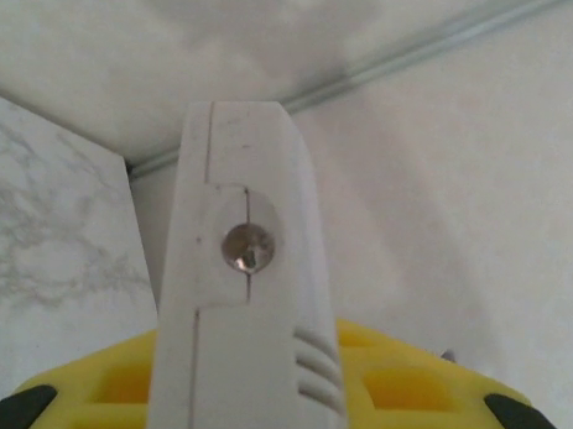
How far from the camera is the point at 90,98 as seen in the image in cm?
66.2

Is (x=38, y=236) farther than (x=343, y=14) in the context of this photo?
No

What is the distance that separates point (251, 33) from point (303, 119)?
0.23 m

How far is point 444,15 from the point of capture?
2.417ft

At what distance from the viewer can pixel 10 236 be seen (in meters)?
0.52

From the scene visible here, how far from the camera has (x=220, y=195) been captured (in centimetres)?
6.2

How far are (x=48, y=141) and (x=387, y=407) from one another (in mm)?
677

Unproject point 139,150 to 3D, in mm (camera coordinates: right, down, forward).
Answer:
(-266, -116, 857)

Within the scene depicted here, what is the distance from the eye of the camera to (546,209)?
72.2cm

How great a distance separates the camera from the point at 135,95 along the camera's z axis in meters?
0.69

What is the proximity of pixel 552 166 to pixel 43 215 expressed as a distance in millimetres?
712

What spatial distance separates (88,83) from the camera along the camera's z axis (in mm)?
628

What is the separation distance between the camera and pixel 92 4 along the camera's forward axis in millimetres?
498

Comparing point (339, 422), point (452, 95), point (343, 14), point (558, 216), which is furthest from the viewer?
point (452, 95)

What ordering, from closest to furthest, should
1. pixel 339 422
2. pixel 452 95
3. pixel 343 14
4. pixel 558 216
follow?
pixel 339 422
pixel 343 14
pixel 558 216
pixel 452 95

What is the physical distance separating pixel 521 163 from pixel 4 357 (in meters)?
0.72

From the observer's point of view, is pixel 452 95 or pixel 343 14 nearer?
pixel 343 14

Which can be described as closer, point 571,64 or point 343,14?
point 343,14

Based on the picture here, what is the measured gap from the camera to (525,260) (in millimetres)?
718

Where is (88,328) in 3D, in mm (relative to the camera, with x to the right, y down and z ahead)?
(-244, 140, 592)

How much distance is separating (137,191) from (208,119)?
0.86 metres

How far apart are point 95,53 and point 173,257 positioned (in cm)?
59.9

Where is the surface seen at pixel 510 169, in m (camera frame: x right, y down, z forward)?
(0.339, -0.068, 0.743)
